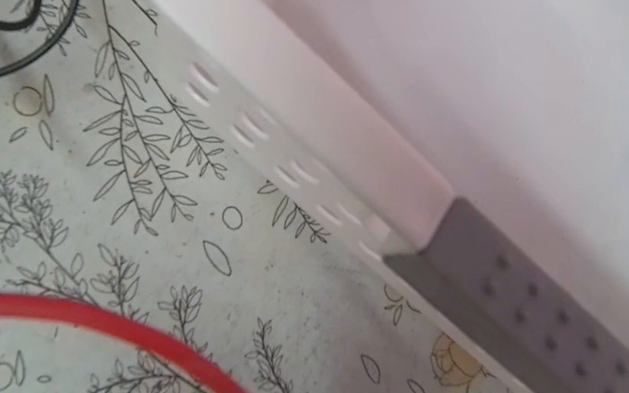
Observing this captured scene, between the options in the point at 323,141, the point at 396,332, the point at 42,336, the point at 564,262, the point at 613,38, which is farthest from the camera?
the point at 613,38

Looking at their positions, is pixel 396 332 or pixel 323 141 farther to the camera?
pixel 396 332

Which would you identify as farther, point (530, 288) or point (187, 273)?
point (187, 273)

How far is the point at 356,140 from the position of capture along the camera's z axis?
0.073 metres

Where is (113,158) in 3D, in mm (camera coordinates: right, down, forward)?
(-55, -10, 140)

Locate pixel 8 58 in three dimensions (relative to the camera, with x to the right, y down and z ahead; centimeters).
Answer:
(-8.2, -3.5, 13.2)

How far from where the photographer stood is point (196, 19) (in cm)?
6.6

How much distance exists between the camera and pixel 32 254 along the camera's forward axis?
13.1 centimetres

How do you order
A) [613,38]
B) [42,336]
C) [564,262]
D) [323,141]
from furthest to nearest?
[613,38], [564,262], [42,336], [323,141]

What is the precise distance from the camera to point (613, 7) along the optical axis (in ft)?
0.688

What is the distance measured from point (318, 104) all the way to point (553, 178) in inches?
5.72

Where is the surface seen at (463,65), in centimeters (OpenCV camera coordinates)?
(5.2, -4.4, 18.0)

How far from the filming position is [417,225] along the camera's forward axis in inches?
2.95

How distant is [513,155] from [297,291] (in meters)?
0.089

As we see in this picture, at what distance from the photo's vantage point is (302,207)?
0.151m

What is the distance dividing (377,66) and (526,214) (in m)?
0.071

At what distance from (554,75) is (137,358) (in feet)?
0.553

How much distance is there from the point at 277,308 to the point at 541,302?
8.5 cm

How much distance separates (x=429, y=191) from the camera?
3.00 inches

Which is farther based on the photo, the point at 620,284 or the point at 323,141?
the point at 620,284

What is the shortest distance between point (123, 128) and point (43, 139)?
2.0 cm

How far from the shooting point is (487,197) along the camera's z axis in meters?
0.179

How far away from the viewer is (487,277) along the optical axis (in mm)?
78
